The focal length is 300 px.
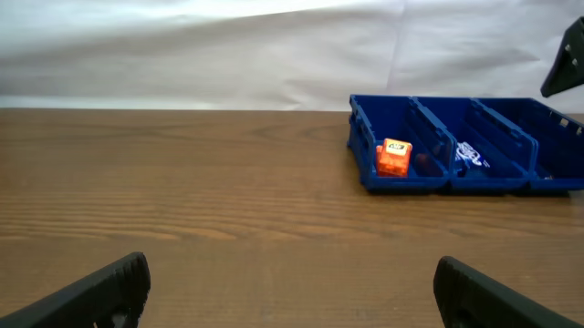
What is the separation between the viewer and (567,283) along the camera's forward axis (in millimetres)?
282

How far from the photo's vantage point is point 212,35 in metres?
0.524

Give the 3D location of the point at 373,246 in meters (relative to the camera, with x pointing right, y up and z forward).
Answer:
(0.094, -0.087, 0.315)

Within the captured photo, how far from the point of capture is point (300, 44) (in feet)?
1.745

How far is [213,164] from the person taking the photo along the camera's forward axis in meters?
0.441

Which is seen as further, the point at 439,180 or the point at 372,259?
the point at 439,180

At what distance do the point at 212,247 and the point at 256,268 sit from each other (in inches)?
2.16

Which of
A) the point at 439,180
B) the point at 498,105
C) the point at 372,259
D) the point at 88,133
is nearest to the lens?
the point at 372,259

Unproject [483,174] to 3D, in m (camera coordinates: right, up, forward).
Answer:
(0.285, -0.014, 0.424)

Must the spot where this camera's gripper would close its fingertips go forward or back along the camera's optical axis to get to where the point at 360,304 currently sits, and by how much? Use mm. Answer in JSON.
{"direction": "forward", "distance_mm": 163}

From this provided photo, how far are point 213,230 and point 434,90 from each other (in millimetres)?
507

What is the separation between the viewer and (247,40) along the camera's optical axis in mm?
528

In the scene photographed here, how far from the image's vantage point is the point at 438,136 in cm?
37.2

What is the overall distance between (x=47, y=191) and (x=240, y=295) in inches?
11.88

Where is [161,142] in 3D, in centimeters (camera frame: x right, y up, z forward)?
(-20.7, 3.7, 49.1)

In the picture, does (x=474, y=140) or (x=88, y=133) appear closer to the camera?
(x=474, y=140)

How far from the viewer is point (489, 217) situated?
1.173 ft

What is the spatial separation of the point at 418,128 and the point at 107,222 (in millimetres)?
421

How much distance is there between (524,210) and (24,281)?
1.814 ft

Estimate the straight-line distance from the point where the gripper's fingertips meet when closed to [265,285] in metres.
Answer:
0.193

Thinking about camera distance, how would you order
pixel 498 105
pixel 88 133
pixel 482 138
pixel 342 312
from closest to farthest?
pixel 342 312 → pixel 482 138 → pixel 498 105 → pixel 88 133

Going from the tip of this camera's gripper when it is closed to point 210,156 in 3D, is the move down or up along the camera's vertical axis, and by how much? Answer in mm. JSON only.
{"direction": "up", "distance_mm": 49}

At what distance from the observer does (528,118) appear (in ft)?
1.517

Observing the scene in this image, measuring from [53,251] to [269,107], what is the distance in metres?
0.420

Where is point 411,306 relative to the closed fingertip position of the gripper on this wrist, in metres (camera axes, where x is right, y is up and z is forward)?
(0.110, -0.089, 0.162)

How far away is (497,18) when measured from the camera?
1.690 feet

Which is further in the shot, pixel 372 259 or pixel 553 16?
pixel 553 16
